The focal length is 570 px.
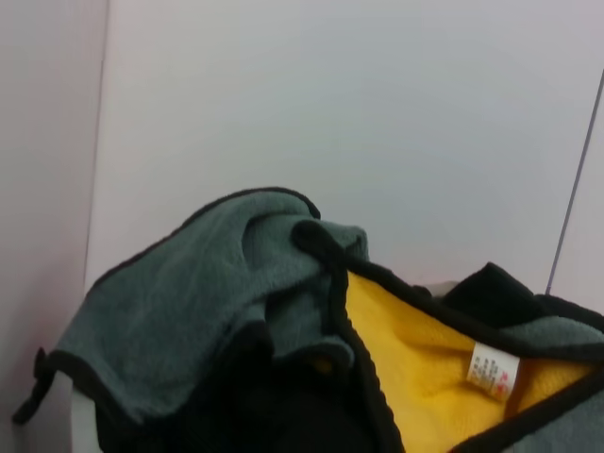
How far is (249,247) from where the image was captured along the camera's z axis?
0.29 meters

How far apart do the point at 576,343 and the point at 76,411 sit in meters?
0.22

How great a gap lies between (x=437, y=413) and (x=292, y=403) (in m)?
0.07

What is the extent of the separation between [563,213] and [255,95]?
30.6cm

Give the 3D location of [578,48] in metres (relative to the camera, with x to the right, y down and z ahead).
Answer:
(0.246, -0.157, 0.505)

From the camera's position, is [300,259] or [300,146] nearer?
[300,259]

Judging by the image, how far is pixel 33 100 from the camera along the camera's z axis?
13.57 inches

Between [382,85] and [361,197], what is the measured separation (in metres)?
0.10

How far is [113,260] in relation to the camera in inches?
19.62

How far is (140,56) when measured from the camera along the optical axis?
0.47 meters

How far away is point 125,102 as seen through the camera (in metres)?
0.47

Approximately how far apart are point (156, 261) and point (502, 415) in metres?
0.20

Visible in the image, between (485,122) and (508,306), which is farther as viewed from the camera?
(485,122)

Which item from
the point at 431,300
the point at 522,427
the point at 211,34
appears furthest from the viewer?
the point at 211,34

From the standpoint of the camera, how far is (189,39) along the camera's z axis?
0.47 m

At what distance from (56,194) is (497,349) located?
0.977 ft

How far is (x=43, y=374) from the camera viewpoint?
0.905ft

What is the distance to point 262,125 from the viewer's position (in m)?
0.49

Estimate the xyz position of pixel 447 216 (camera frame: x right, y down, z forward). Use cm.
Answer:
(14.0, -1.2, 52.9)

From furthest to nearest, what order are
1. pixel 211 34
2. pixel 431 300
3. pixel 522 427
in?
1. pixel 211 34
2. pixel 431 300
3. pixel 522 427

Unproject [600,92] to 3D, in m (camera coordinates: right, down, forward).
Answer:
(0.272, -0.122, 0.518)

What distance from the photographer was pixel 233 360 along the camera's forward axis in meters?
0.25

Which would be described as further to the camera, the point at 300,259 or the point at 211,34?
the point at 211,34
